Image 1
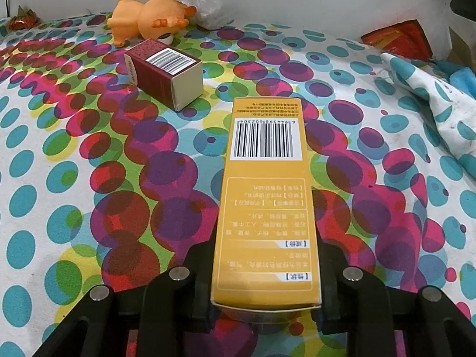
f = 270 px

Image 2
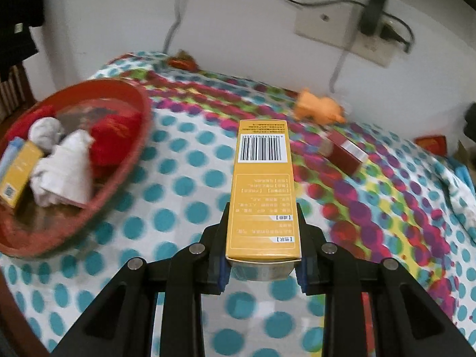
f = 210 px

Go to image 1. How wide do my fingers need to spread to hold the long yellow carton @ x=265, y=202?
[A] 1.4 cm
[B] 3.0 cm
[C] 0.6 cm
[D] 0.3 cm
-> B
